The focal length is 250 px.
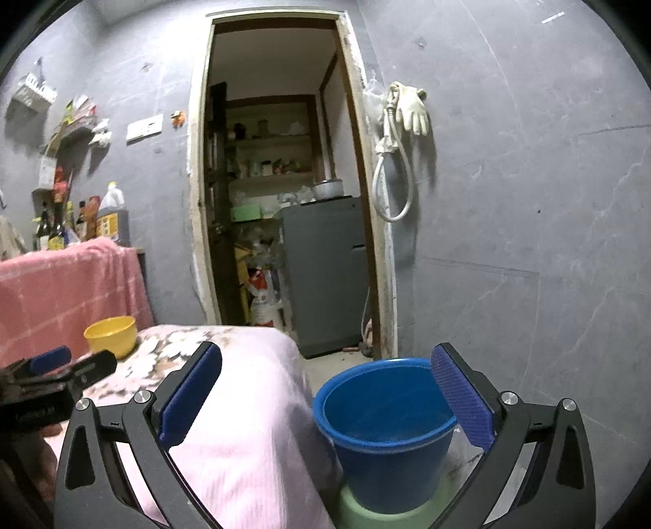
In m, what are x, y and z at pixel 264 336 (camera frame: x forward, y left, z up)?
(0.472, 0.114, -0.128)

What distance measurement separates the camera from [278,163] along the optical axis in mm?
2043

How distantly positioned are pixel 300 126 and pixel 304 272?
1.508 m

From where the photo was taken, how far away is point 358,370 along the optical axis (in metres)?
0.487

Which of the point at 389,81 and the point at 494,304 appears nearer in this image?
the point at 494,304

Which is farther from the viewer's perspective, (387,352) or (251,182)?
(251,182)

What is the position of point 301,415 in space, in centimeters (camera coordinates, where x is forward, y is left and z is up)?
(30.8, 3.0, -20.1)

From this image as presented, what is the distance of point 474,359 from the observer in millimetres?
660

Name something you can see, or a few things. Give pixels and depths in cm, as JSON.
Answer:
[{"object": "round blue plastic bucket", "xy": [387, 431], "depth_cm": 48.8}, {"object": "grey cabinet", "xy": [325, 277], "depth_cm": 131.1}]

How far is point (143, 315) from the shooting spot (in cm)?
66.2

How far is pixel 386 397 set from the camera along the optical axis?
488 millimetres

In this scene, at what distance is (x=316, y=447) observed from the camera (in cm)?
33.2

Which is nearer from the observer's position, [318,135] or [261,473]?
[261,473]

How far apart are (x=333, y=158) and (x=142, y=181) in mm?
1545

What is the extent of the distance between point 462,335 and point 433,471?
0.522 metres

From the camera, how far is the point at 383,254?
98.5cm

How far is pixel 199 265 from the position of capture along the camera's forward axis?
0.829 meters

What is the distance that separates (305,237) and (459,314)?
818 millimetres
